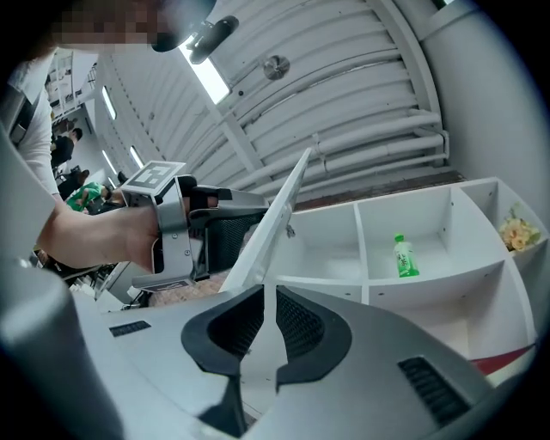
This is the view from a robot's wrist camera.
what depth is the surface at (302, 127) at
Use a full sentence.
In this image, the depth of the surface at (302, 127) is roughly 114.2 centimetres.
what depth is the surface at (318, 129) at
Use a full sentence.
In this image, the depth of the surface at (318, 129) is roughly 109.9 centimetres.
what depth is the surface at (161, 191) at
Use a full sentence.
In this image, the depth of the surface at (161, 191) is roughly 10.8 centimetres.
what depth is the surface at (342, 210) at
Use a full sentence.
In this image, the depth of the surface at (342, 210) is roughly 48.1 centimetres.
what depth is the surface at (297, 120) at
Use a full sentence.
In this image, the depth of the surface at (297, 120) is roughly 111.1 centimetres.
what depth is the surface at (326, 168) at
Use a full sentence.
In this image, the depth of the surface at (326, 168) is roughly 95.4 centimetres.
